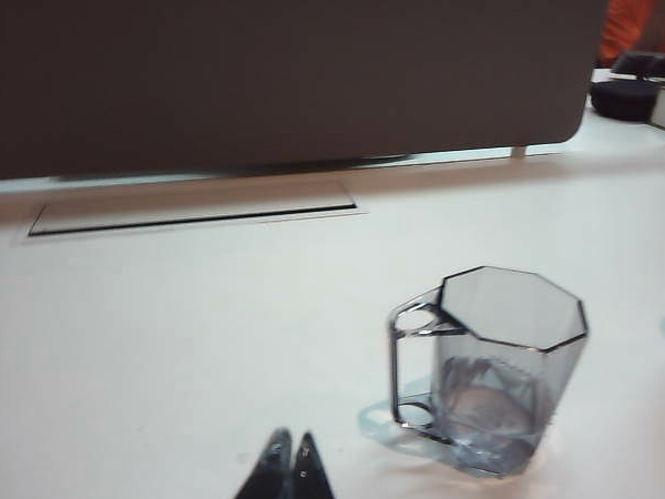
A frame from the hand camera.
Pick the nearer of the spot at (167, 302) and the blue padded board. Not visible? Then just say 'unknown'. unknown
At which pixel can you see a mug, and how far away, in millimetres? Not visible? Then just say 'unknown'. (495, 370), 257 mm
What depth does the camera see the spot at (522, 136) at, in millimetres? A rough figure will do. 790
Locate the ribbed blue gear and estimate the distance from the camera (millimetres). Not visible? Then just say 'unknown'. unknown
